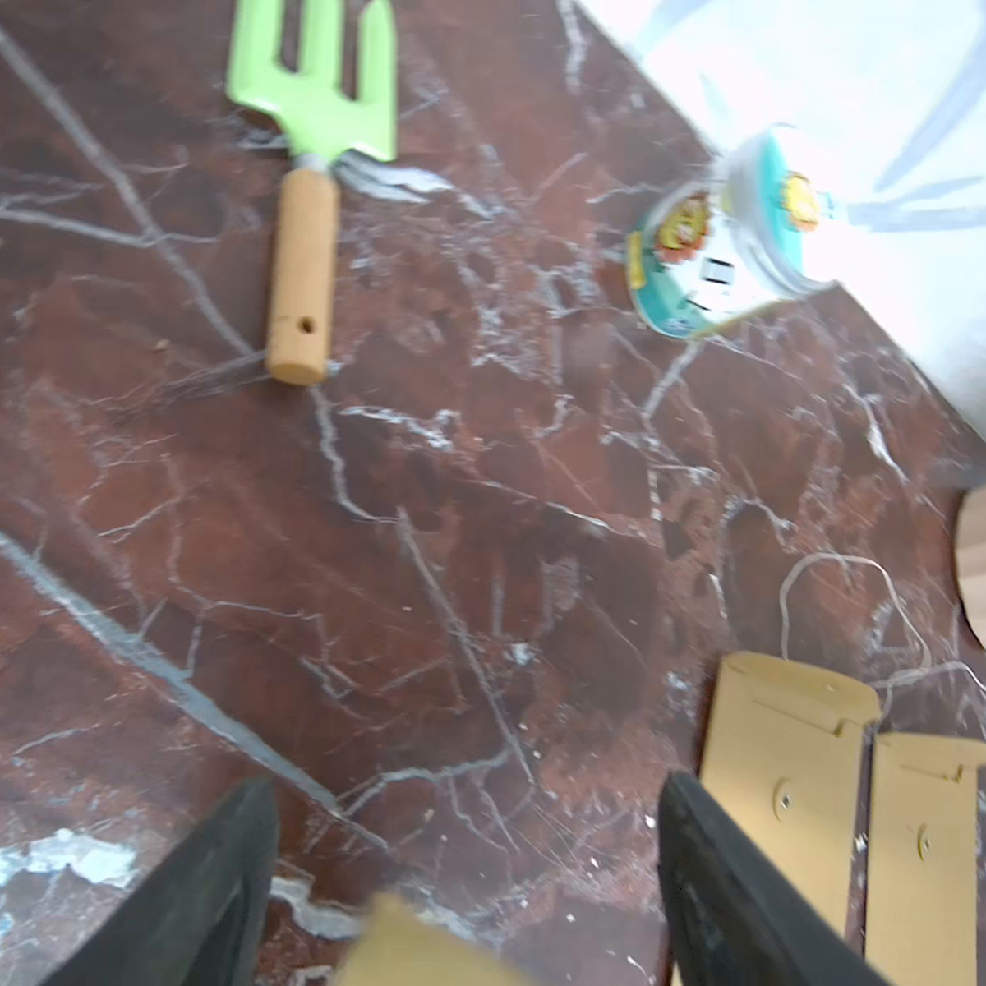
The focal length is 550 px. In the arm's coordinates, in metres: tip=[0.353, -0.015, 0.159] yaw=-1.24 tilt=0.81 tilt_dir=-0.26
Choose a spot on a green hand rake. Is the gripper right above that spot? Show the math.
Green hand rake: pixel (326, 125)
Spot straight below the gripper: (280, 687)
Gap right in the picture: about 0.004 m
Gap up in the picture: about 0.222 m
Picture right, in the arm's axes = (cos(yaw), sin(yaw)) = (cos(-1.24), sin(-1.24)) = (0.325, -0.946)
Picture up, in the arm's axes = (-sin(yaw), cos(yaw)) = (0.946, 0.325)
Move = gap right * picture right + gap up * picture up = 0.004 * (0.325, -0.946) + 0.222 * (0.946, 0.325) = (0.211, 0.068) m
Target = tip + move = (0.353, -0.015) + (0.211, 0.068) = (0.564, 0.053) m
Length of the move = sqrt(0.211^2 + 0.068^2) = 0.222 m
Lined up (within 0.02 m)? 0.222 >= 0.02, so no
